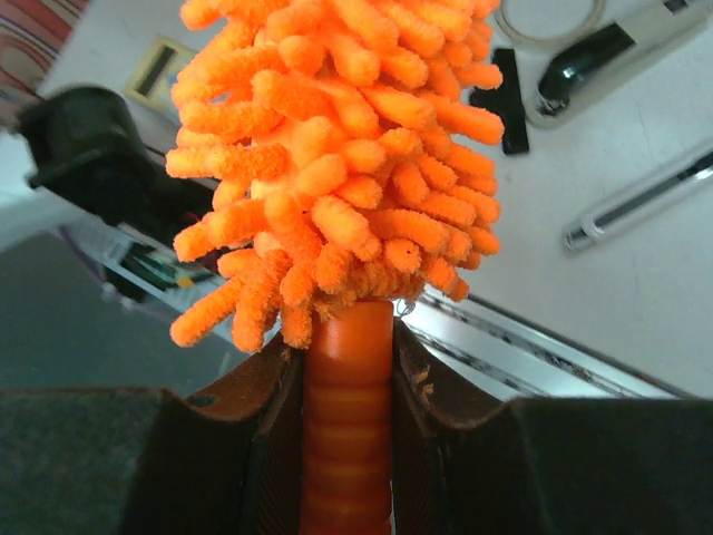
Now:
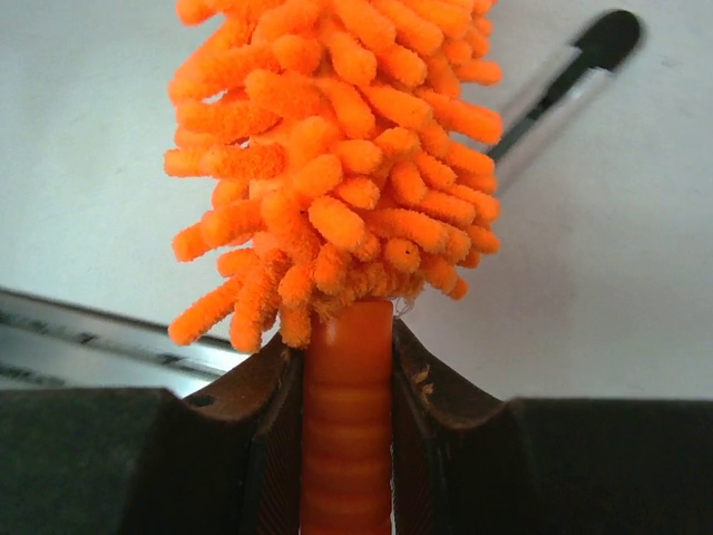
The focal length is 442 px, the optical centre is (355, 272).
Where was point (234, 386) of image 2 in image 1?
on the gripper
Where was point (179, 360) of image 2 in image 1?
hidden
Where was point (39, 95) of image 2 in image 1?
hidden
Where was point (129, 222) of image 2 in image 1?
hidden
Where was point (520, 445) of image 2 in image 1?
on the gripper
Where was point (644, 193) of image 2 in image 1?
out of view
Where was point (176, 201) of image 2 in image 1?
hidden
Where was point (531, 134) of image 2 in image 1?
[677, 189]
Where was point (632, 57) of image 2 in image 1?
out of view
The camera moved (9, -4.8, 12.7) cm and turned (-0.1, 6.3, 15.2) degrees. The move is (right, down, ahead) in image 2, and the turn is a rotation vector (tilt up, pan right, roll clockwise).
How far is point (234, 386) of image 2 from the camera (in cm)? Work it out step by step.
In image 1: it moves with the camera, so can't triangulate
Estimated depth: about 8.4 cm
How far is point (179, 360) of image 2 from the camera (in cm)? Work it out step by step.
In image 1: hidden, so can't triangulate
Estimated depth: about 25.4 cm
